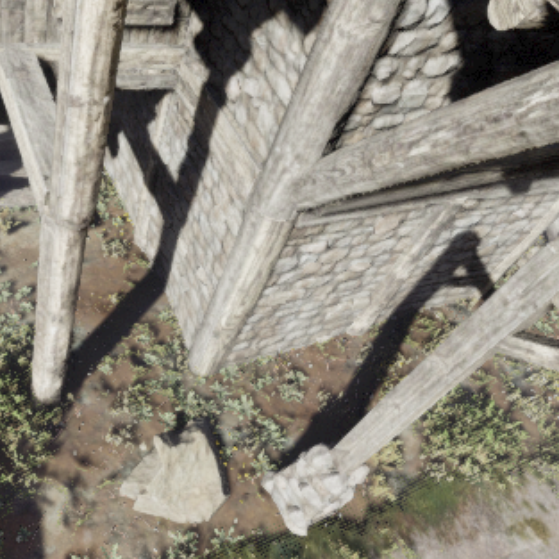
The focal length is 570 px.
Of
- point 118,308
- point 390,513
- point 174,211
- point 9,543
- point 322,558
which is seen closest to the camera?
point 9,543

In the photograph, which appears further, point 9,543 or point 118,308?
point 118,308

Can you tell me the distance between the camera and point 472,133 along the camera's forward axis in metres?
4.10

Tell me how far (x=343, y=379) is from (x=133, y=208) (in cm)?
452

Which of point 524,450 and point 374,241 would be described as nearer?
point 374,241

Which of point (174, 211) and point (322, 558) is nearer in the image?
point (322, 558)

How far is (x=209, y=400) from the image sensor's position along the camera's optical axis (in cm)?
809

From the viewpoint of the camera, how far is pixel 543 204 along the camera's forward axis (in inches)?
351

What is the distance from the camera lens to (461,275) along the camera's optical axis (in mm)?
9668

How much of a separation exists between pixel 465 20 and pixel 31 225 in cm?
731

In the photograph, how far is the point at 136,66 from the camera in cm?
694

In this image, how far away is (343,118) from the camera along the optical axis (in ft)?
17.9

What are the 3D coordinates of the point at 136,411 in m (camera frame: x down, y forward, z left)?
(1.86, 7.67, 2.02)

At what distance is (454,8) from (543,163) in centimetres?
165

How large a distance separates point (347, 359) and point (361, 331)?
21.5 inches

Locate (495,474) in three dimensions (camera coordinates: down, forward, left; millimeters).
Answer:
(2729, 8453, -2896)

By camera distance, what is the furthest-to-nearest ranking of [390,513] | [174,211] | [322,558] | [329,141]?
1. [174,211]
2. [390,513]
3. [322,558]
4. [329,141]

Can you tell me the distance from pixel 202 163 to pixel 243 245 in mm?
1412

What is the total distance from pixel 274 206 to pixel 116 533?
14.3 feet

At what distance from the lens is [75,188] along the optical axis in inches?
185

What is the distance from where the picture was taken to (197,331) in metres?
8.10

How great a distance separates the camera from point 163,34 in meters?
6.90

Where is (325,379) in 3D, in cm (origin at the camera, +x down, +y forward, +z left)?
(153, 879, -62)
